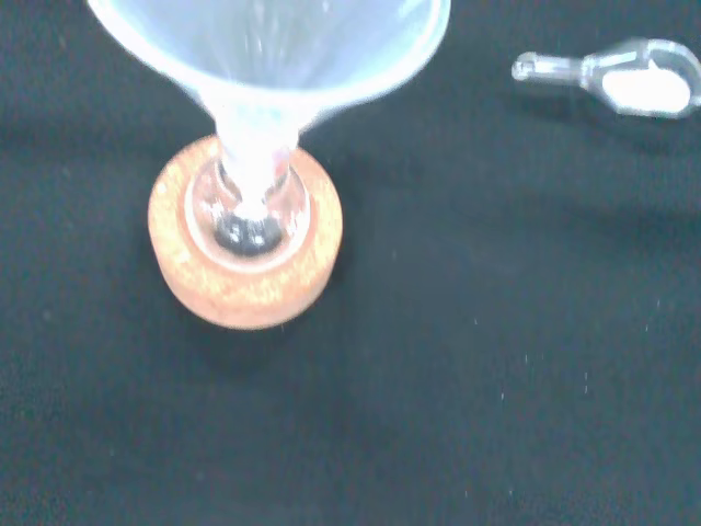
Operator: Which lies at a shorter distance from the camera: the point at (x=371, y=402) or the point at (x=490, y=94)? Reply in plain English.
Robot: Closer: the point at (x=371, y=402)
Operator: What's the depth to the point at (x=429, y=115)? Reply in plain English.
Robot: Maybe 33.9 centimeters.
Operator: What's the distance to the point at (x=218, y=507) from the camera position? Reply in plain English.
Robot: The depth is 26.0 centimeters.
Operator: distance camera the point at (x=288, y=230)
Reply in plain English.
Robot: It's roughly 26.9 centimeters from the lens.
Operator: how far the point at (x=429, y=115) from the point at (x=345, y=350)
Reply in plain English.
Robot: My estimate is 13.0 centimeters.
